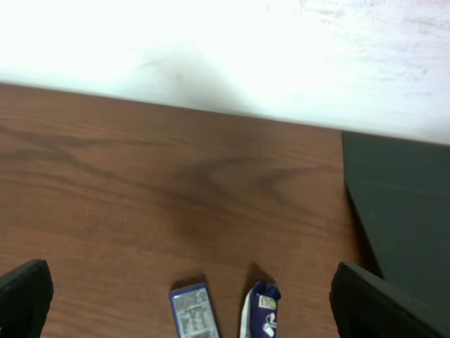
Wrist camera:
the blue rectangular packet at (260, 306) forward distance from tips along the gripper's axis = 0.137 metres.
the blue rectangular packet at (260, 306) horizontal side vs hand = Right.
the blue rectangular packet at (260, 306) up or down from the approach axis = Down.
